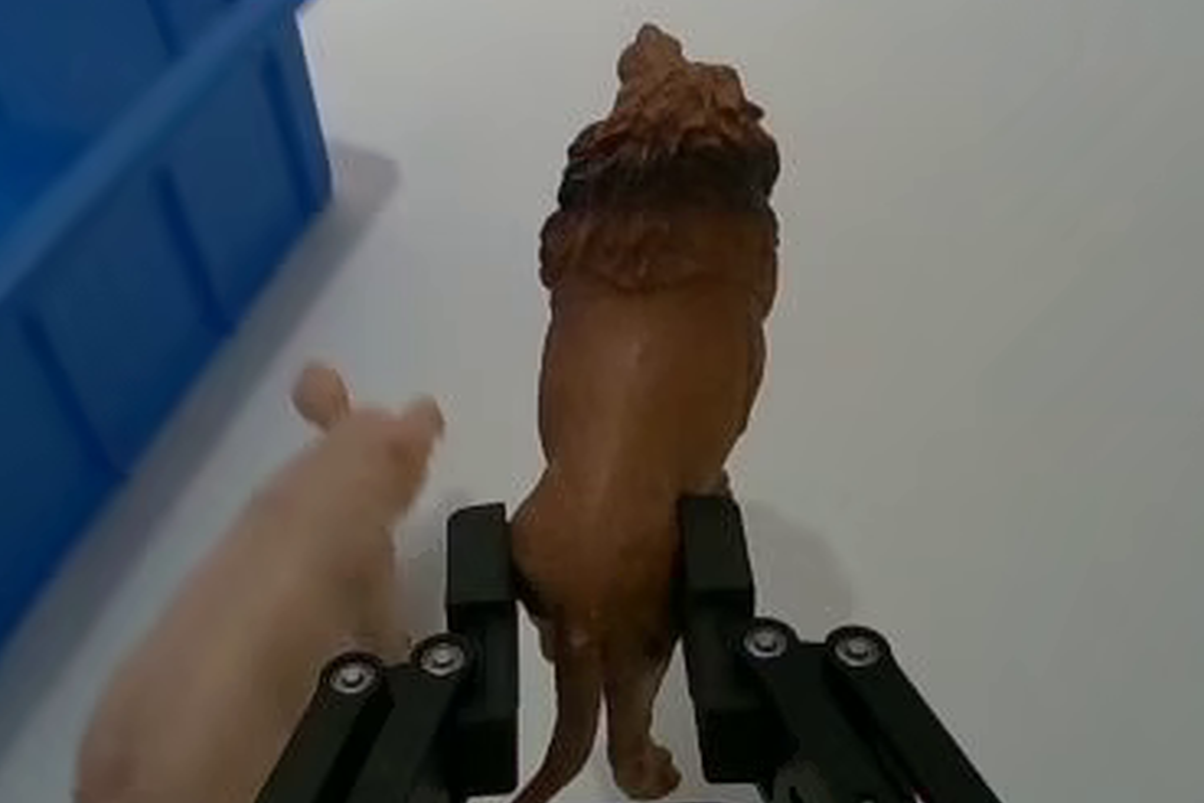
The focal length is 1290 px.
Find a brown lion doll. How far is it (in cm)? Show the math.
Position in the image: (650, 311)
Endpoints: (540, 416), (741, 435)
Apparent span = sqrt((741 - 540)^2 + (435 - 416)^2) = 202 px
Physical span: about 2.6 cm
Distance from the camera = focal length * physical span / apparent span = 1290 * 2.6 / 202 = 16.6 cm
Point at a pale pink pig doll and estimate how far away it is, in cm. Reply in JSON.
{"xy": [256, 638], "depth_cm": 19.5}
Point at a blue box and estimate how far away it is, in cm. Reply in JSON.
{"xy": [223, 197], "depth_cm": 30.1}
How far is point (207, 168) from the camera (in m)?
0.29
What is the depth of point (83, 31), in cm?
35.2
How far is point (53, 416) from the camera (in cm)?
25.6
